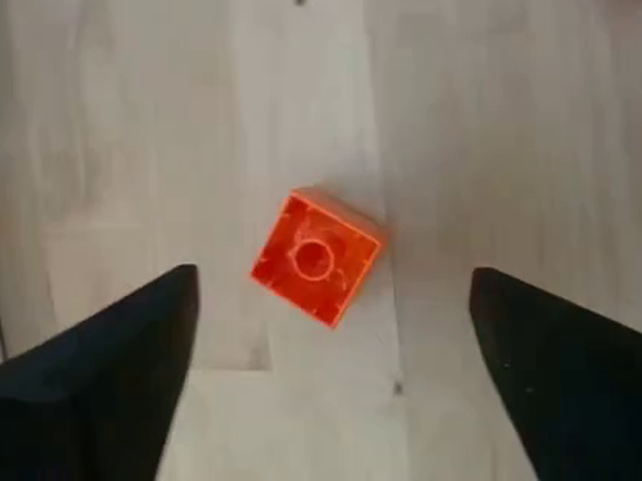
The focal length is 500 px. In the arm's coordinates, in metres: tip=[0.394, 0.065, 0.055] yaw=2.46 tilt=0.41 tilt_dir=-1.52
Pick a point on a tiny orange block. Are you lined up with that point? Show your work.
Tiny orange block: at (317, 256)
Spot straight below the gripper: (365, 266)
Gap right in the picture ≈ -0.015 m
Gap up in the picture ≈ 0.003 m
Picture right, in the arm's axes = (cos(yaw), sin(yaw)) = (cos(2.46), sin(2.46)) = (-0.777, 0.630)
Picture up, in the arm's axes = (-sin(yaw), cos(yaw)) = (-0.630, -0.777)
Move = gap right * picture right + gap up * picture up = -0.015 * (-0.777, 0.630) + 0.003 * (-0.630, -0.777) = (0.010, -0.012) m
Target = tip + move = (0.394, 0.065) + (0.010, -0.012) = (0.404, 0.053) m
Distance to move = sqrt(0.010^2 + (-0.012)^2) = 0.016 m
Lined up (within 0.02 m)? 0.016 < 0.02, so yes
